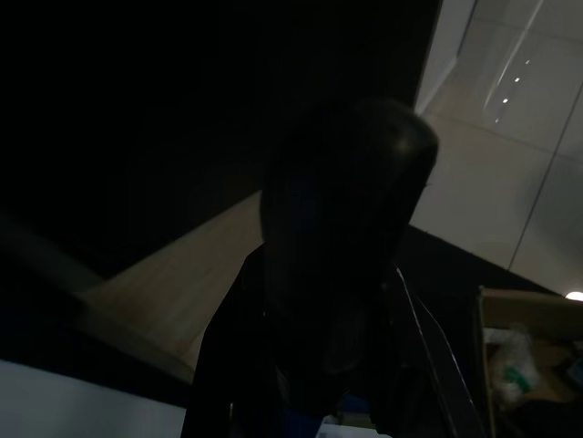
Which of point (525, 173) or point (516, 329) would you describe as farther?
point (525, 173)

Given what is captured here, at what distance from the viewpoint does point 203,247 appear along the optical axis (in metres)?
0.877

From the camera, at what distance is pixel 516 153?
88.9 cm

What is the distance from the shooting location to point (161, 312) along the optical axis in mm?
808

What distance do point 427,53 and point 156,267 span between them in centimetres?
76.1

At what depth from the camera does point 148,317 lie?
80.5 centimetres

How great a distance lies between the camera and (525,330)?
0.599 metres

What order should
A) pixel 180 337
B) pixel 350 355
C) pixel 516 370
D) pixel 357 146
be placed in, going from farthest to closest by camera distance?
pixel 180 337 > pixel 516 370 > pixel 357 146 > pixel 350 355

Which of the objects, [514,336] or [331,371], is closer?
[331,371]

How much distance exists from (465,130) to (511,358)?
1.960 ft

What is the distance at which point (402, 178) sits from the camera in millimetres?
80

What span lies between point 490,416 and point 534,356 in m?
0.224

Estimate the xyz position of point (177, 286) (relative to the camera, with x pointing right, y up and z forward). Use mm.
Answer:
(-266, -145, 835)

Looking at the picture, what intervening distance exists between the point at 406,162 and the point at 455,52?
39.06 inches

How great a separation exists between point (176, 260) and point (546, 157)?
92.9 centimetres

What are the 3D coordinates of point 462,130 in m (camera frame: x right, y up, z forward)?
(0.442, 0.243, 0.943)

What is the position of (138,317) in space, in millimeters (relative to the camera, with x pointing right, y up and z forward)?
(-343, -207, 806)

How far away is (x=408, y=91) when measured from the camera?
783 millimetres

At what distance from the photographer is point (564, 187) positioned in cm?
83.4

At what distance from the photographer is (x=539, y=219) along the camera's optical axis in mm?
803

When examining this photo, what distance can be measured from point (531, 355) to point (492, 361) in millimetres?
58

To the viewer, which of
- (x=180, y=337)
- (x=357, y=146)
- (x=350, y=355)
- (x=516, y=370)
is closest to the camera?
(x=350, y=355)
